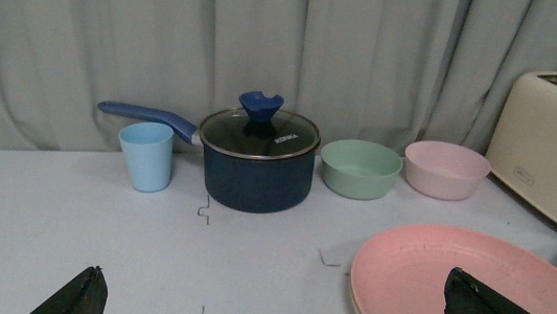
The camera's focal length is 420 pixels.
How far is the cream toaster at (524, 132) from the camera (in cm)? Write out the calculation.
True size: about 17.8 cm
Edge pixels: (524, 74), (524, 198)
Size in the image = 198 - 74 = 124 px
Distance = focal length * true size / size in the image = 420 * 17.8 / 124 = 60.3 cm
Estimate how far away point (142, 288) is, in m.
0.451
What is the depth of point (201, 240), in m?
0.522
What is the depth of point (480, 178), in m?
0.580
